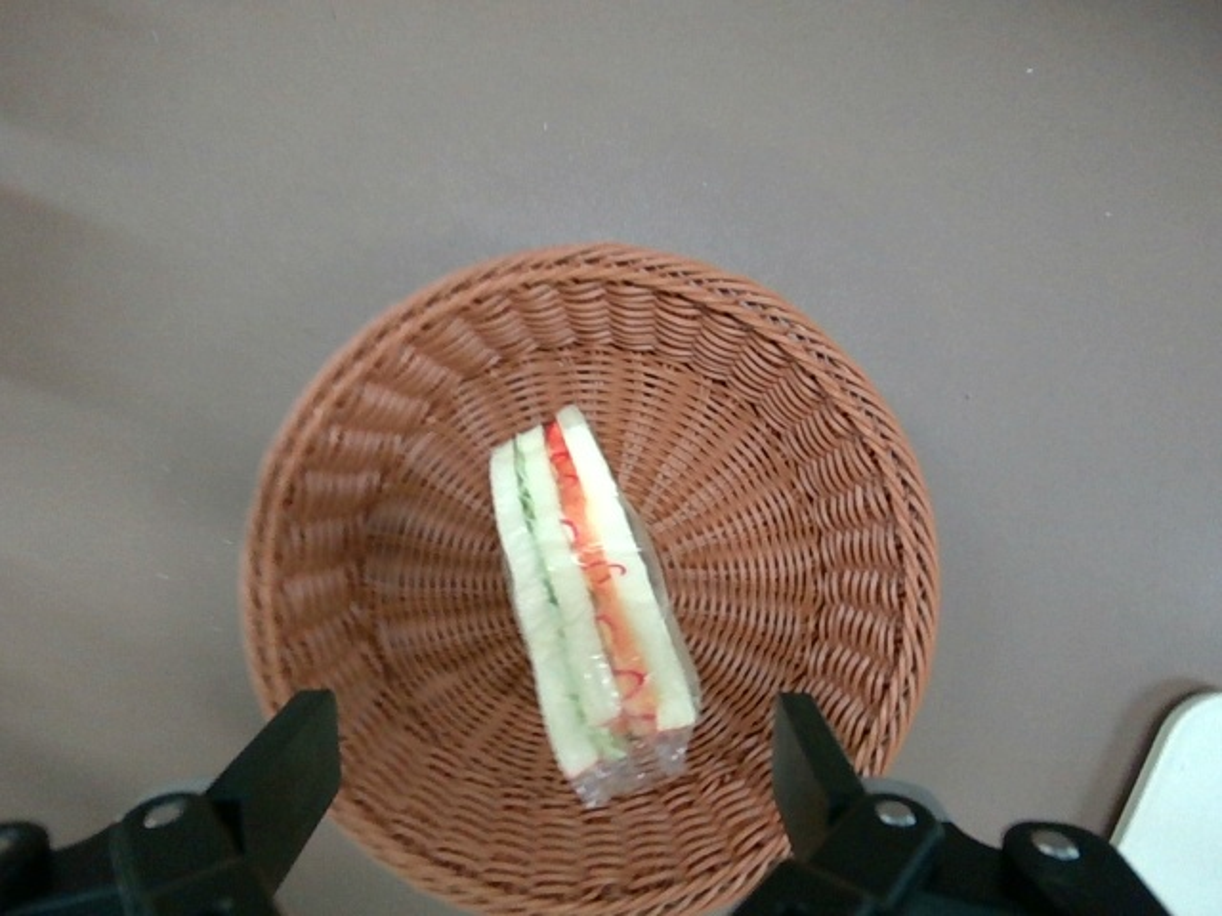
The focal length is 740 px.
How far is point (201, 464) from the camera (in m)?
0.356
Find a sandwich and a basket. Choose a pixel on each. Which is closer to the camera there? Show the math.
Sandwich: pixel (592, 613), depth ≈ 26.0 cm
Basket: pixel (382, 422), depth ≈ 32.8 cm
Compare the depths: 26.0 < 32.8
Closer to the camera: sandwich
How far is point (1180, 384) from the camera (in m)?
0.366
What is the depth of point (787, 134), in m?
0.353
